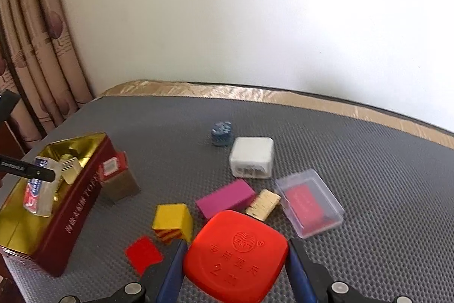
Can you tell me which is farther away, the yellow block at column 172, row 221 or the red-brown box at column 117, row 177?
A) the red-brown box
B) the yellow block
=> A
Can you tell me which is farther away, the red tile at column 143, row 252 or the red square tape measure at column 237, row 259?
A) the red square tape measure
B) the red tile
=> B
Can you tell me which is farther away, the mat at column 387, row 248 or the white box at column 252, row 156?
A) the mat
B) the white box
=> B
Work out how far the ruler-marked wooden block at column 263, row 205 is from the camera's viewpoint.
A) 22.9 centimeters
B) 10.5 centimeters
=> A
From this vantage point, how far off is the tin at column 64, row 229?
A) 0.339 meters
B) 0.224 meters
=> B
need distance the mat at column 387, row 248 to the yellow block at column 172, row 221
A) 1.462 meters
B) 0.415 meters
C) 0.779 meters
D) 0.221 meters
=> D
